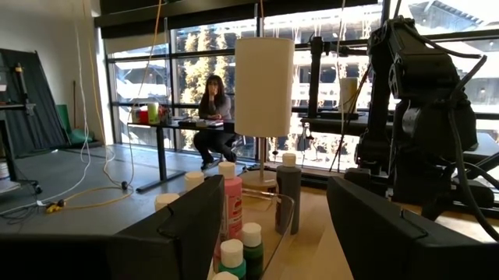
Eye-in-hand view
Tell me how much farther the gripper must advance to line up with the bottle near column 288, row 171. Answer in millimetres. 340 millimetres
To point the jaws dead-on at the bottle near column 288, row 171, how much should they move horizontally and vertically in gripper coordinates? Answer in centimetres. Right 5.9 centimetres, then down 16.2 centimetres
